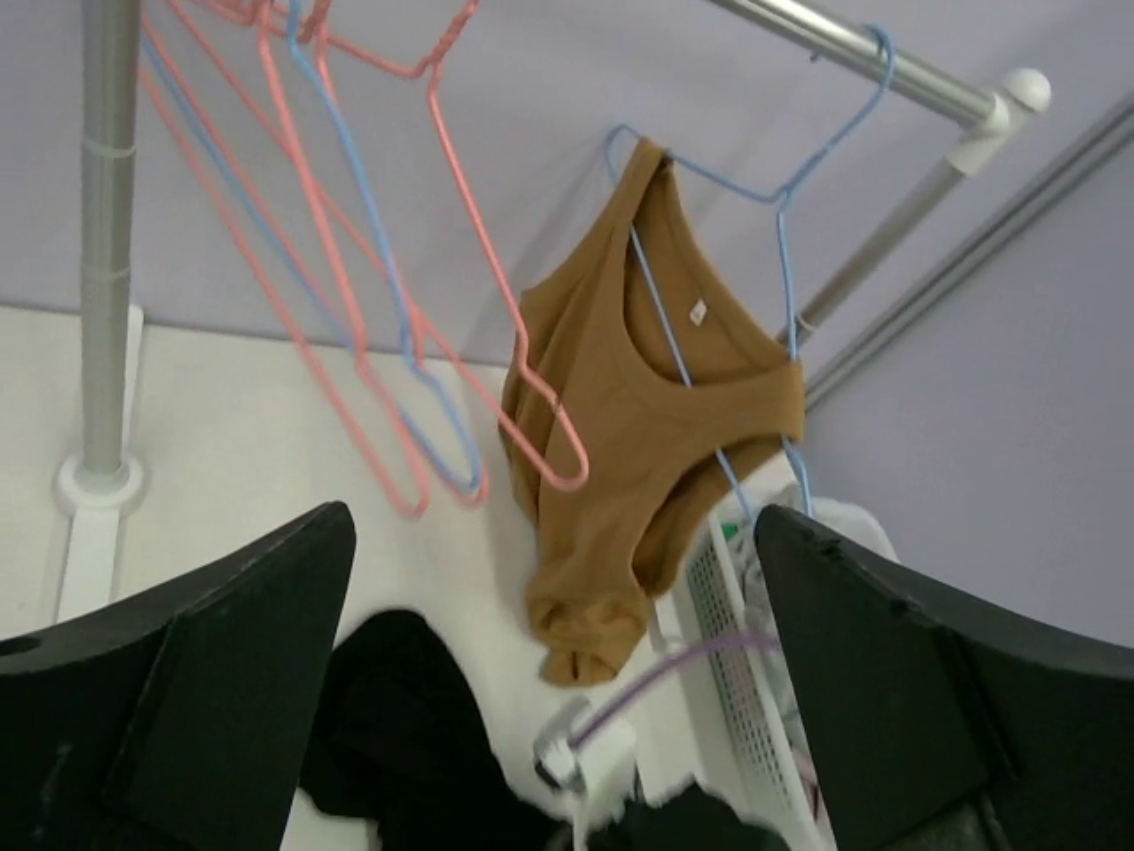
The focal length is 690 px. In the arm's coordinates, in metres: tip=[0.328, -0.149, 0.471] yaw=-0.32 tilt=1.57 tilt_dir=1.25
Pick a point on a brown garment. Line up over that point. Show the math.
Brown garment: pixel (615, 536)
Where the gripper would land: (262, 850)
Offset right in the picture: about 0.184 m
Offset up in the picture: about 0.204 m
Picture right, in the arm's axes = (cos(yaw), sin(yaw)) = (cos(-0.32), sin(-0.32)) = (0.949, -0.315)
Picture up, in the arm's axes = (-sin(yaw), cos(yaw)) = (0.315, 0.949)
Move = offset right * picture right + offset up * picture up = 0.184 * (0.949, -0.315) + 0.204 * (0.315, 0.949) = (0.239, 0.136) m
Target = tip + move = (0.328, -0.149) + (0.239, 0.136) = (0.567, -0.013) m
Length of the move = sqrt(0.239^2 + 0.136^2) = 0.275 m
Lined up to begin with (within 0.02 m)? 0.275 >= 0.02, so no
